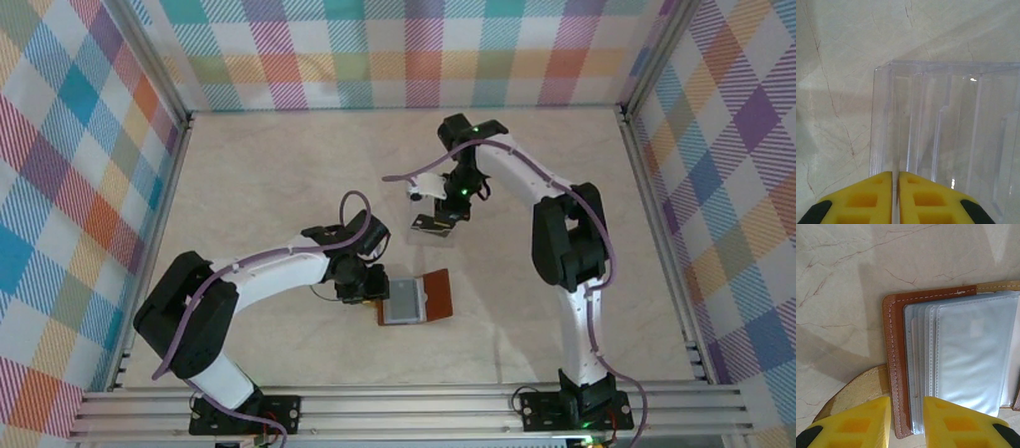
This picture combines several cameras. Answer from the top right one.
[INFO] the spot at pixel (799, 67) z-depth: 15.2 cm
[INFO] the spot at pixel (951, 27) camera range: 14.6 cm
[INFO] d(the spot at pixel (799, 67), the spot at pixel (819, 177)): 10.1 cm
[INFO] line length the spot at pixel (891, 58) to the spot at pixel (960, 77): 5.7 cm
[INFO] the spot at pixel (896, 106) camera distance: 15.0 cm
